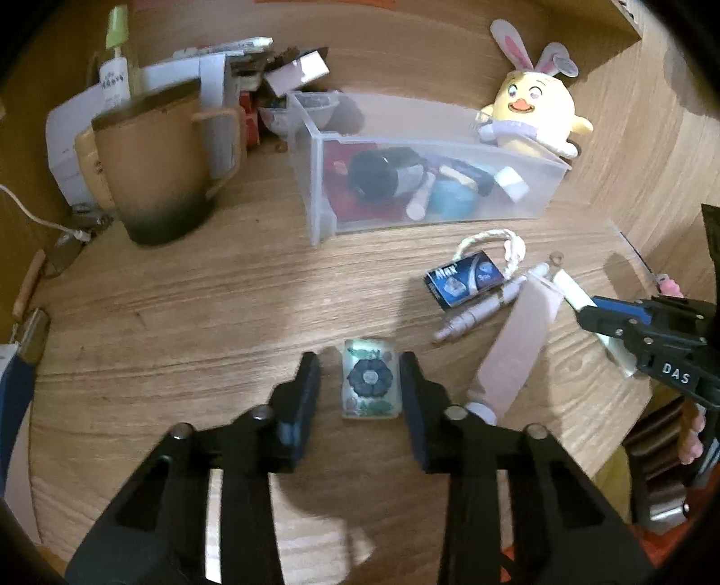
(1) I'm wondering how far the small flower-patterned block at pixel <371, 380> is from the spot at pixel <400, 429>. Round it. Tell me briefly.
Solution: Straight line: 3 cm.
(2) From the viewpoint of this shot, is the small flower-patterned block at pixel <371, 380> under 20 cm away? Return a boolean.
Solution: True
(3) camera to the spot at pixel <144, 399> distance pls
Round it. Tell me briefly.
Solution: 10 cm, roughly.
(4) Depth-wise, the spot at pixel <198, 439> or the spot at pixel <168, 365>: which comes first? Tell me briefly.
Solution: The spot at pixel <198, 439> is closer.
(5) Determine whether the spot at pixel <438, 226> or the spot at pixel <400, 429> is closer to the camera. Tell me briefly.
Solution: I'd say the spot at pixel <400, 429>.
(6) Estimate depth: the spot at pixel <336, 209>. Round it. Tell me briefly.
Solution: 18 cm from the camera.
